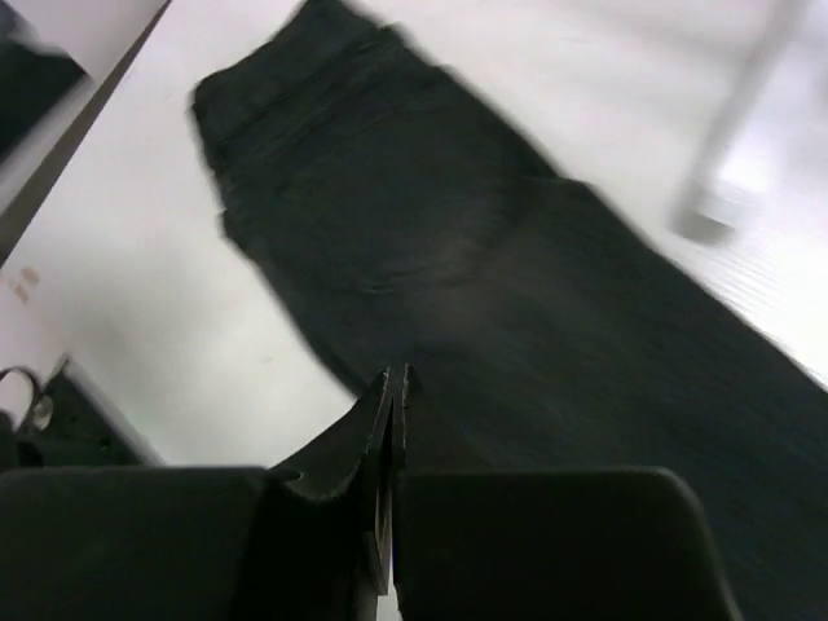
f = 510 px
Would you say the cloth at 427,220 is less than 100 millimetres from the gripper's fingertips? No
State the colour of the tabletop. The tabletop is white.
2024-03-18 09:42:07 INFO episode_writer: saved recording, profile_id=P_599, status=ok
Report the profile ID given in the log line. The profile ID is P_599.
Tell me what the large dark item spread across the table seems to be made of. It seems to be made of fabric.
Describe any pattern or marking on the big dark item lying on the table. It looks plain, with only a few folds and creases.
